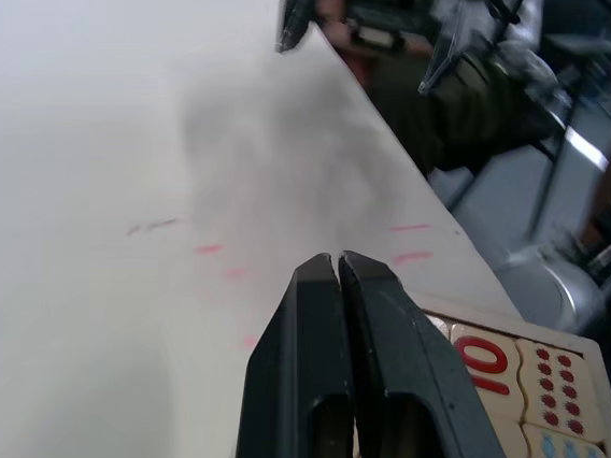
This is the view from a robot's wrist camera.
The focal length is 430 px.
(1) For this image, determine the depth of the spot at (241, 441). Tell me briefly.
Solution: From the lens, the spot at (241, 441) is about 0.058 metres away.
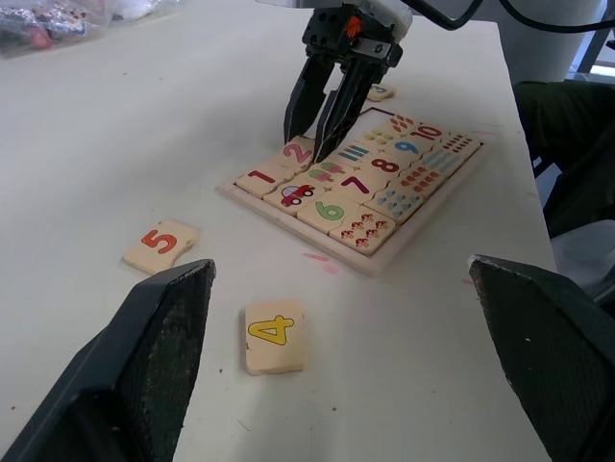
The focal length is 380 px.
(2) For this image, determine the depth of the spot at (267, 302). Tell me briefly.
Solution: From the lens, the spot at (267, 302) is about 0.190 metres away.
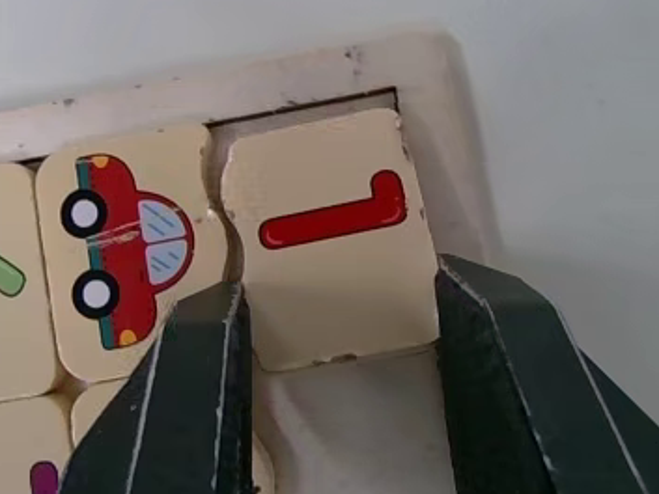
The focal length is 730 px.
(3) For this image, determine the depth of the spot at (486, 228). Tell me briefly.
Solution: From the lens, the spot at (486, 228) is about 0.117 metres away.
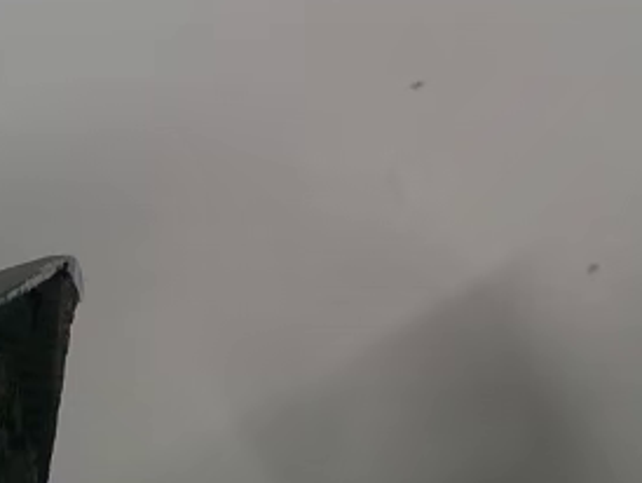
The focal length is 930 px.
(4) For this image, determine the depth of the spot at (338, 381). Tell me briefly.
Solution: From the lens, the spot at (338, 381) is about 0.139 metres away.
